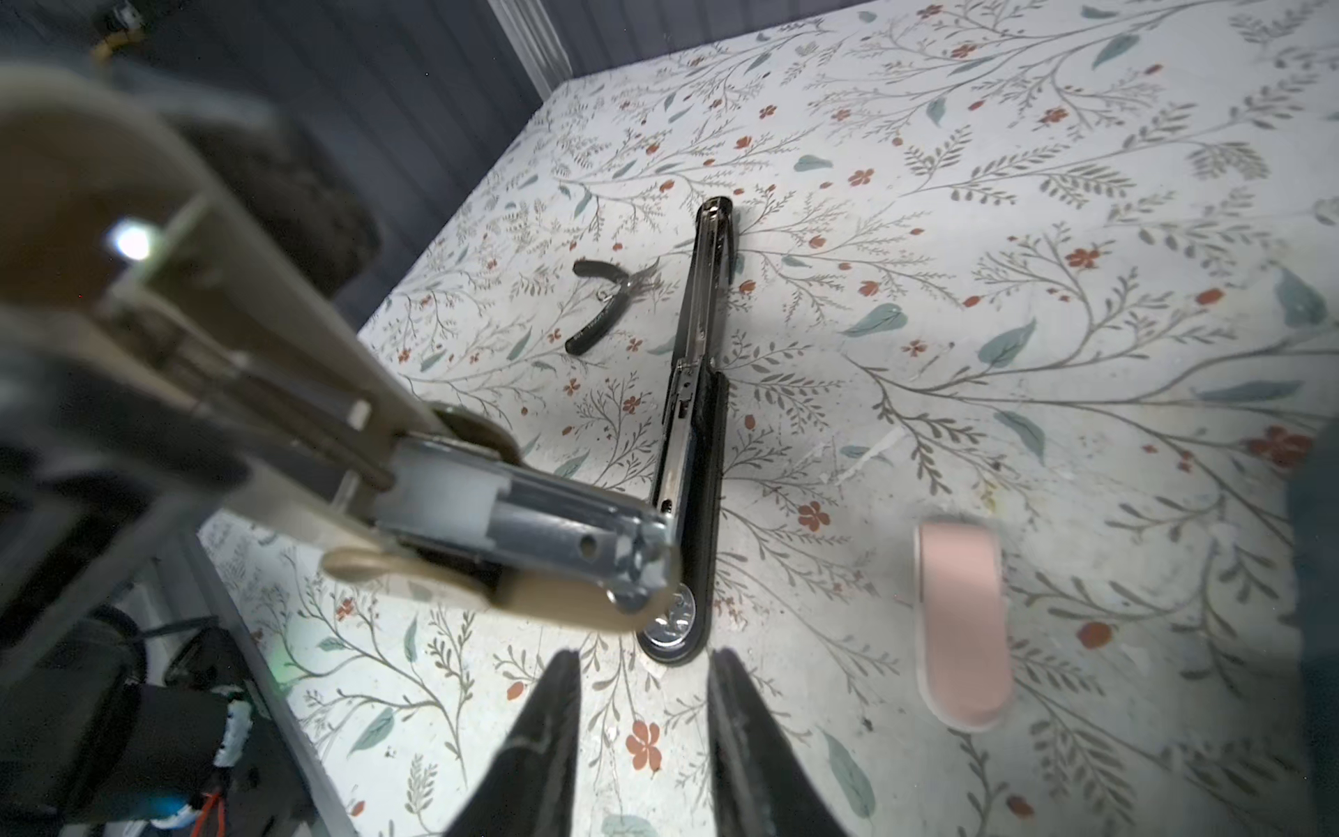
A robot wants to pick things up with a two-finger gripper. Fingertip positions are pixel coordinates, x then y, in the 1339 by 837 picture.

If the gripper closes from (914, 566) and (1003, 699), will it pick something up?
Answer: No

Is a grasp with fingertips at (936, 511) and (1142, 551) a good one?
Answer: No

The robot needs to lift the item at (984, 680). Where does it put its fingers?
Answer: [[885, 613], [1034, 643]]

